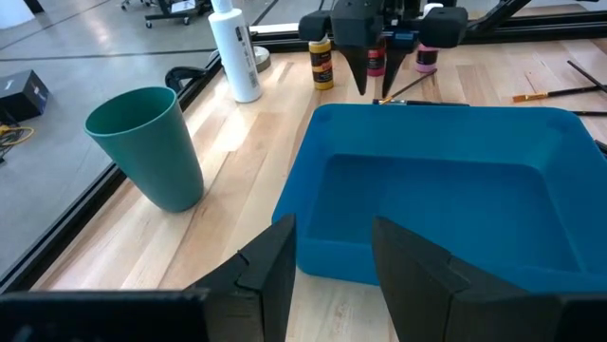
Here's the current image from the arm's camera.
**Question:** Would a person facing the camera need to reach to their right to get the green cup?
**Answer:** Yes.

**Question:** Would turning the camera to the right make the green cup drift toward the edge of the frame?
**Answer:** Yes.

